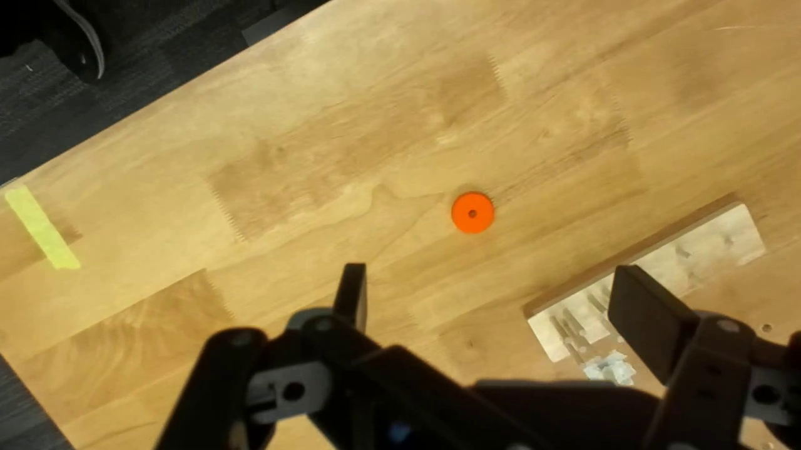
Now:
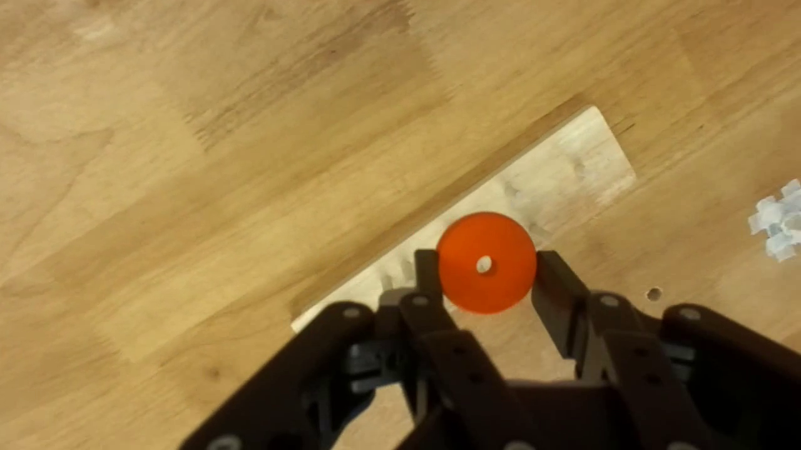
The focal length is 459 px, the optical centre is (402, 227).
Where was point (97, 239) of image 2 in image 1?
[421, 255]
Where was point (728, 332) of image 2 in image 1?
on the gripper
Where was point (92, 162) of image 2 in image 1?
[428, 211]
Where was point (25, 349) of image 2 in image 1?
[367, 315]
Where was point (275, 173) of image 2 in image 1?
[531, 226]
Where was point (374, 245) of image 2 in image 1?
[583, 276]
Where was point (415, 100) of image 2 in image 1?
[624, 189]
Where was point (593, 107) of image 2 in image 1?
[742, 204]
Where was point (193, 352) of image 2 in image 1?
[460, 329]
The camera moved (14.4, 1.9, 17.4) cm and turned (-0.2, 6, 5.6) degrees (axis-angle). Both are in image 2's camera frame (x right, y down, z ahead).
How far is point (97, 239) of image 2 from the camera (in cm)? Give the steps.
In image 1: (421, 255)
Lens distortion: small
Corrected for the turn = (421, 255) rotated by (0.2, -6, -5.6) degrees = (376, 254)
Shift in x = 376 - 97 = 279 px
Pixels from centre = 376 - 402 = -26 px
Depth = (focal length · move right - pixels from centre · move ahead) / shift = (459 · 14.4 - (-26) · 17.4) / 279 = (6609.6 - (-452.4)) / 279 = 7062 / 279 = 25.3 cm
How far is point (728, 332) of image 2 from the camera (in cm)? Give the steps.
In image 1: it moves with the camera, so can't triangulate
Depth ≈ 11.1 cm
